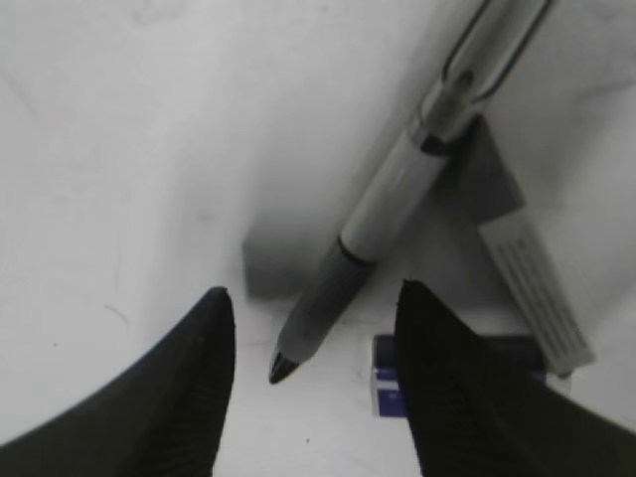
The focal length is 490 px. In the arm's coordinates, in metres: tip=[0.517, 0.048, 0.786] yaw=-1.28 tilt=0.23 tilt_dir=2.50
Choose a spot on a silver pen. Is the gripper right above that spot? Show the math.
Silver pen: pixel (397, 190)
Where the gripper would land: (319, 305)
Gap right in the picture ≈ 0.018 m
Gap up in the picture ≈ 0.034 m
Picture right, in the arm's axes = (cos(yaw), sin(yaw)) = (cos(-1.28), sin(-1.28)) = (0.287, -0.958)
Picture up, in the arm's axes = (-sin(yaw), cos(yaw)) = (0.958, 0.287)
Move = gap right × picture right + gap up × picture up = 0.018 × (0.287, -0.958) + 0.034 × (0.958, 0.287) = (0.038, -0.007) m
Goal = tip + move = (0.517, 0.048) + (0.038, -0.007) = (0.555, 0.041) m
Length of the move = √(0.038² + (-0.007)²) = 0.039 m
Lined up (within 0.02 m)? 0.039 ≥ 0.02, so no
